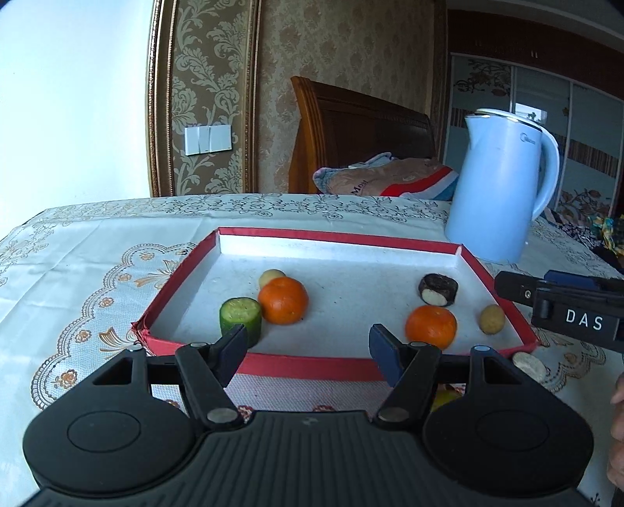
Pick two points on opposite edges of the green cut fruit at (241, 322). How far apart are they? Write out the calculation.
True size ≈ 3.2 cm
Endpoints: (219, 322), (261, 322)
Size in the image = 261 − 219 = 42 px
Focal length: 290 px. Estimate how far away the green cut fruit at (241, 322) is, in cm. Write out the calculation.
Distance from the camera = focal length × true size ÷ size in the image = 290 × 3.2 ÷ 42 = 22.1 cm
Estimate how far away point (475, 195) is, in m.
0.388
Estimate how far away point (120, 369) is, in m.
0.078
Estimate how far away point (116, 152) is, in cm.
66.6
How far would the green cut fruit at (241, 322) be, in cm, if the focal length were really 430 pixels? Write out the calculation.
Distance from the camera = focal length × true size ÷ size in the image = 430 × 3.2 ÷ 42 = 32.8 cm
